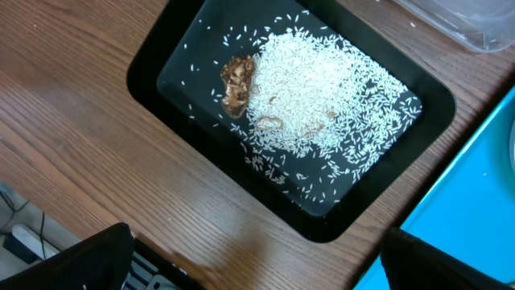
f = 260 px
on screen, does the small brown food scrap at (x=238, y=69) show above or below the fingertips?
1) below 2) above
2
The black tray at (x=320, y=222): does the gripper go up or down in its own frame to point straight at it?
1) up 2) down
2
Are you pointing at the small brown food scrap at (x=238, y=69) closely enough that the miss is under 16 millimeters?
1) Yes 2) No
2
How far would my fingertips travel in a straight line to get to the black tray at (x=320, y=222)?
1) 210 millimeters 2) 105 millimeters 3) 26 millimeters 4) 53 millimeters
1
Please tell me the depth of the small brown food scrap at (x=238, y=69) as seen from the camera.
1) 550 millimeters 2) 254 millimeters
2
